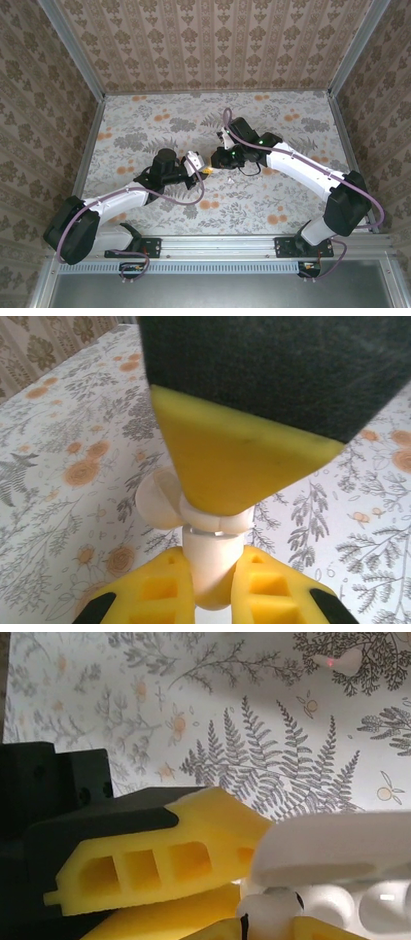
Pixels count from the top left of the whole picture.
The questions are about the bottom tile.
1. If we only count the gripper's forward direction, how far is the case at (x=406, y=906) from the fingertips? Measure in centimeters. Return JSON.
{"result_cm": 1.6}
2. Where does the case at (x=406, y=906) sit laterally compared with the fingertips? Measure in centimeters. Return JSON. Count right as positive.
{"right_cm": 3.9}
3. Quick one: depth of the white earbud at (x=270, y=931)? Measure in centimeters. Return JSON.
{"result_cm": 8.8}
